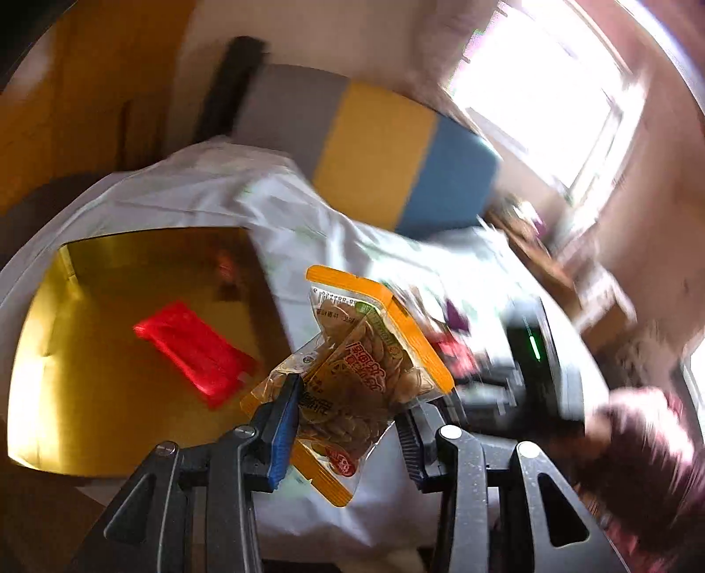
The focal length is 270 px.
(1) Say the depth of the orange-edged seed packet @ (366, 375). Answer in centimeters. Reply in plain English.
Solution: Looking through the camera, the orange-edged seed packet @ (366, 375) is about 10 centimeters away.
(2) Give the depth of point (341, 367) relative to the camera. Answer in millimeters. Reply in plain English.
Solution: From the lens, point (341, 367) is about 104 millimeters away.
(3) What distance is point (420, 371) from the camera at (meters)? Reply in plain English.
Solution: The depth of point (420, 371) is 0.10 meters.
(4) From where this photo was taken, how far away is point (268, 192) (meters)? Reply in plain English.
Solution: Point (268, 192) is at a depth of 0.51 meters.
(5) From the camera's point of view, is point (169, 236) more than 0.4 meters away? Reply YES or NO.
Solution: NO
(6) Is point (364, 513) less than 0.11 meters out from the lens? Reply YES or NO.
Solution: NO
